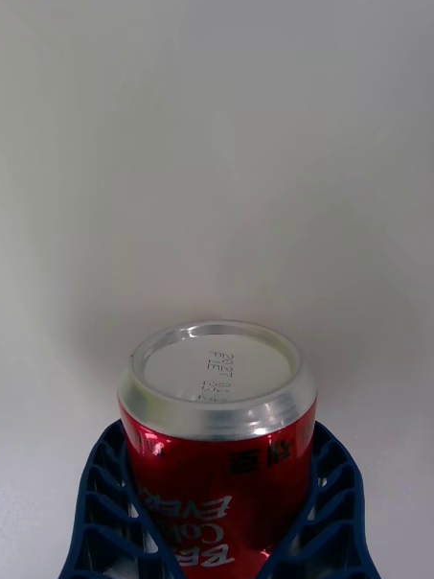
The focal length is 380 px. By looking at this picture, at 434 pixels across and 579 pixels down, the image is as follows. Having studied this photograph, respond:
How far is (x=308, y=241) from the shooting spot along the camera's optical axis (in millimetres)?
119

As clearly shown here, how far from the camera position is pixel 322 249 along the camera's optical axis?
0.12m

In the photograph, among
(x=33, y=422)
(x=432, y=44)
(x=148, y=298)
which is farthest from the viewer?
(x=33, y=422)

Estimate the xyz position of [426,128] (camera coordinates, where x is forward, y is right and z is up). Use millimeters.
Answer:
(105, 59, 45)

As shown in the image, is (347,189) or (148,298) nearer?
(347,189)

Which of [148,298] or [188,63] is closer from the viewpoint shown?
[188,63]

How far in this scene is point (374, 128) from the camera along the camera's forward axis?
108mm

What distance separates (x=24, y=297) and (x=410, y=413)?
0.15 metres

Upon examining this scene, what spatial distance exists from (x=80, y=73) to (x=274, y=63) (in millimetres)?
61

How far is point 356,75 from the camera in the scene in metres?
0.10

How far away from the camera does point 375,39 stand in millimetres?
103

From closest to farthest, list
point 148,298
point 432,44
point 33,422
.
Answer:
point 432,44 < point 148,298 < point 33,422

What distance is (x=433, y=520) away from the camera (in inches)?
5.27

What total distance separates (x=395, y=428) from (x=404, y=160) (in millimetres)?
88

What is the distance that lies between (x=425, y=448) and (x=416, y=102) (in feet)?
0.36

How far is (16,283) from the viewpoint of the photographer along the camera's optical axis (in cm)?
14.3

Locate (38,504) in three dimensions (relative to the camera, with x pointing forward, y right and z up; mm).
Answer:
(171, -83, -100)

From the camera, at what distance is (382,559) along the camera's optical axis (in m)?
0.14

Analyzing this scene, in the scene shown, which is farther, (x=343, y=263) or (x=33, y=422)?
(x=33, y=422)

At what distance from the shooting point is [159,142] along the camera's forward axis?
12.0cm

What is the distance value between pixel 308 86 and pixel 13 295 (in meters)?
0.13

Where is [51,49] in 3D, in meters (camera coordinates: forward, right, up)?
(0.120, -0.053, 0.076)

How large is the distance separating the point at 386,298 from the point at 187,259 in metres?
0.07
